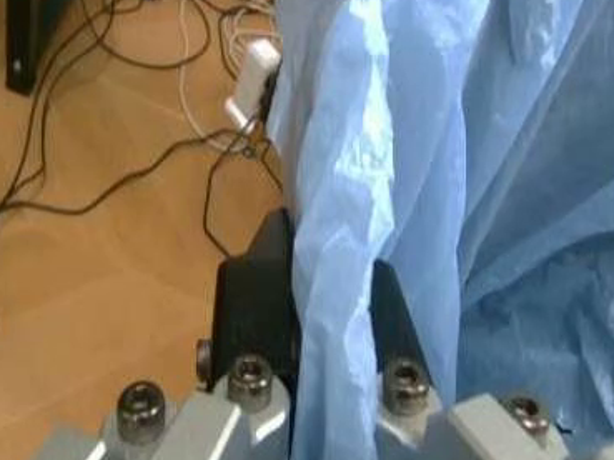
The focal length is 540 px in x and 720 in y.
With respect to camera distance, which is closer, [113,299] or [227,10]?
[113,299]

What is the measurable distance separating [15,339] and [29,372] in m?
0.054

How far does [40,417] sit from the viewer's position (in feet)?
2.695

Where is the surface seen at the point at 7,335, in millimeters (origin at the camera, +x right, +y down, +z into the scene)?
(-509, 135, 864)

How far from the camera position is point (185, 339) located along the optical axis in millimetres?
999

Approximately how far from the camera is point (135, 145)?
1.202m

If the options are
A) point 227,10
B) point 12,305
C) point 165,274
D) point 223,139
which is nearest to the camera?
point 12,305

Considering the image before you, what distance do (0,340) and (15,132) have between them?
1.268ft

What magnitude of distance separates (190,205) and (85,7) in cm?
55.6

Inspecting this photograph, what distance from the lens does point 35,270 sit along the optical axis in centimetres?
94.4

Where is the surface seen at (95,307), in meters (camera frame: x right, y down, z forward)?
(-0.390, 0.107, 0.958)

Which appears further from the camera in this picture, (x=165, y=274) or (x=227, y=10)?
(x=227, y=10)

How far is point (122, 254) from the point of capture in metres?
1.040

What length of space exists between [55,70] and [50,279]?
462 millimetres

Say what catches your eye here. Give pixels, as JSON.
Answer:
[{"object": "blue bag", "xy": [523, 177]}]

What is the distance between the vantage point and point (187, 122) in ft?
4.294

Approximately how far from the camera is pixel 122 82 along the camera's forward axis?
129.2cm

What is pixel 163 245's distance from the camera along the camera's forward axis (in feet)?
3.581
